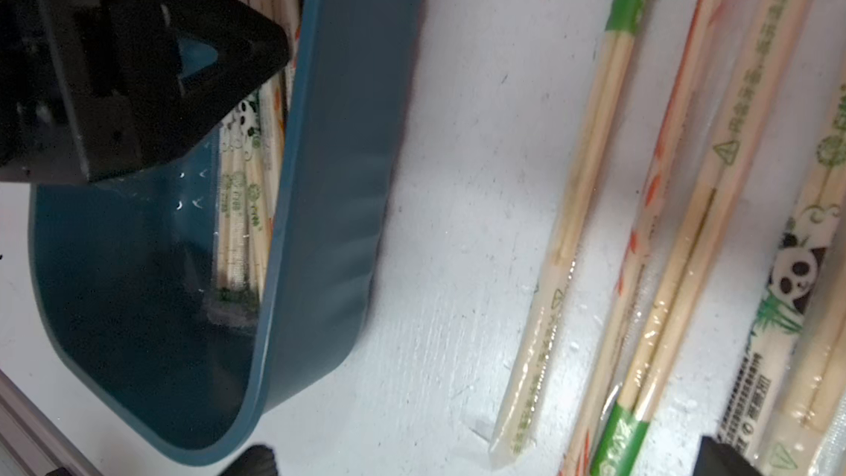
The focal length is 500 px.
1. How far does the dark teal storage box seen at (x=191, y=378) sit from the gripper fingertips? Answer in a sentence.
I'd put it at 7in.
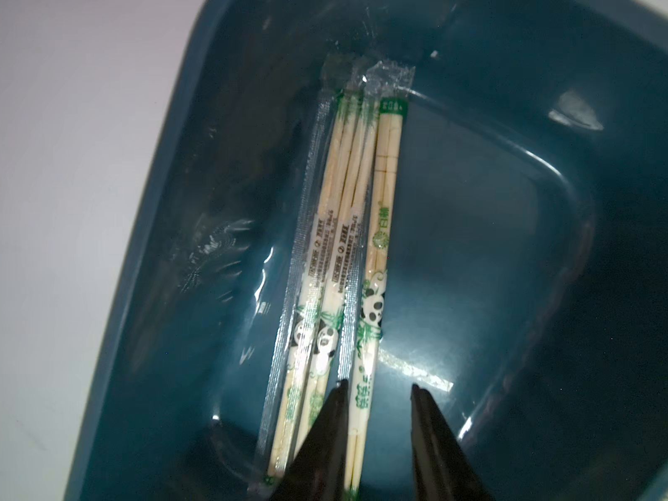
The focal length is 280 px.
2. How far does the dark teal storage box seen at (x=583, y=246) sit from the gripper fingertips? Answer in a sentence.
I'd put it at 4in.
